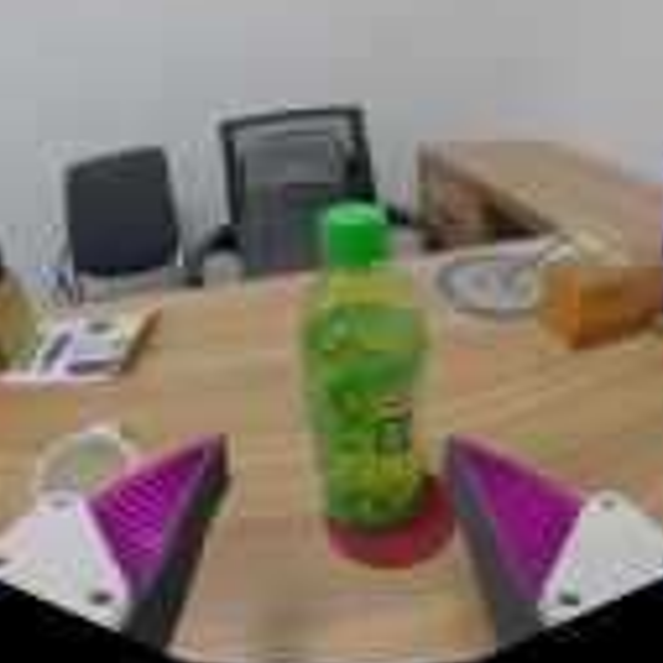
1. Is the spot at (164, 143) nearer to the camera than the round dark red coaster at (394, 545), or the other way round? Reply in plain English.
The round dark red coaster at (394, 545) is nearer the lens.
2. In this image, is the bottle stand black office chairs at (289, 190) over 51cm away from the camera?
yes
3. From where this photo was taken, how far away is the spot at (7, 441)? Answer in centimeters. Reply in plain English.
I'd say 35.3cm.
4. distance camera the green bottle at (368, 373)
Answer in centimeters. Reply in plain English.
That's 19.8cm.
5. I need to know if the wooden table at (294, 582) is closer than 37cm to the camera.
yes
6. Estimate the distance from the camera to the wooden box at (597, 294). Answer in centimeters. Reply in plain English.
About 37.6cm from the camera.
7. Please report the distance between the lens and the spot at (310, 388). Answer in centimeters. Reply in plain English.
Its depth is about 22.0cm.
